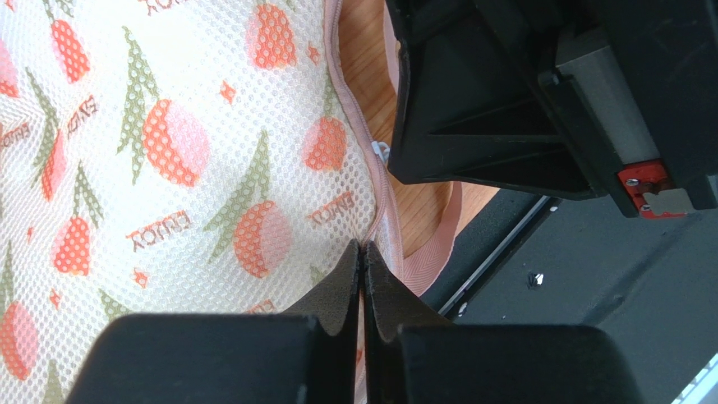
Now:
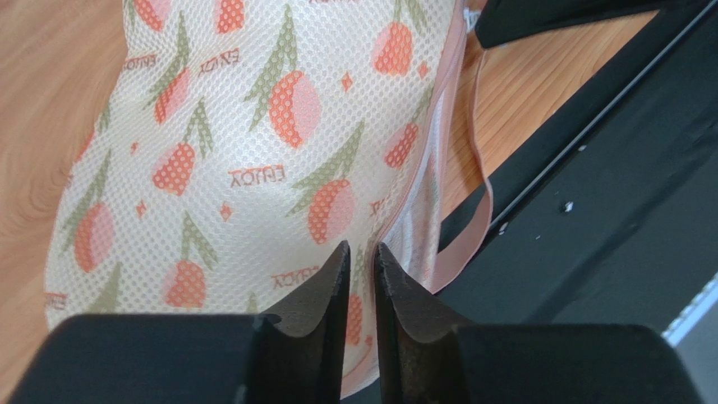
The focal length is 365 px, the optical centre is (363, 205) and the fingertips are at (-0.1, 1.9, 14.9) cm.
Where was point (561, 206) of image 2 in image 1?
[530, 278]
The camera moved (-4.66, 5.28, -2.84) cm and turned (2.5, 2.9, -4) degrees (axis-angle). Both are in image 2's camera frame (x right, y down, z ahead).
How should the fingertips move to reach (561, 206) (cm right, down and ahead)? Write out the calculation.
Match in image 1: (530, 278)
Lens distortion: small
With the camera's turn undone = (530, 278) rotated by (-2.5, -2.9, 4) degrees = (504, 304)
Disparity in y = 304 - 206 = 98 px
Pixels from centre = 304 - 205 = 99 px
Depth = (focal length * move down - pixels from centre * move ahead) / disparity = (365 * 5.28 - 99 * (-2.84)) / 98 = (1927.2 - (-281.16)) / 98 = 2208.36 / 98 = 22.5 cm
Right of the camera = (x - centre x) * depth / focal length = (561 - 363) * 22.5 / 365 = 12.2 cm
Down from the camera = (y - centre y) * depth / focal length = (206 - 205) * 22.5 / 365 = 0.1 cm
Offset = (right, down, depth) - fingertips = (12.2, 0.1, 22.5) - (-0.1, 1.9, 14.9) = (12.3, -1.8, 7.6) cm
Between the fingers? no
